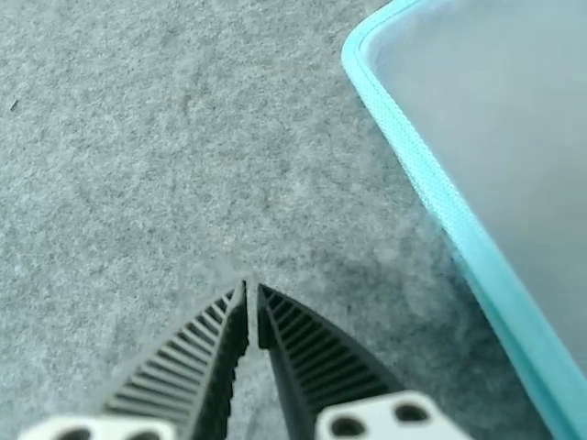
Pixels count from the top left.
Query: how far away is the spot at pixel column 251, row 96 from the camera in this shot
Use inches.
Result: 8.0 in.
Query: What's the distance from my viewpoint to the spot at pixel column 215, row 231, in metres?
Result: 0.185 m.
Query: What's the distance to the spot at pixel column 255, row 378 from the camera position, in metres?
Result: 0.156 m.
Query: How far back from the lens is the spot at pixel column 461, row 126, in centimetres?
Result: 15.7 cm.
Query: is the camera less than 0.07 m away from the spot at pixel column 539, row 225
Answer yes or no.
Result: No.
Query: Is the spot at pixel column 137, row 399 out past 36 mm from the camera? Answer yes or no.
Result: Yes.
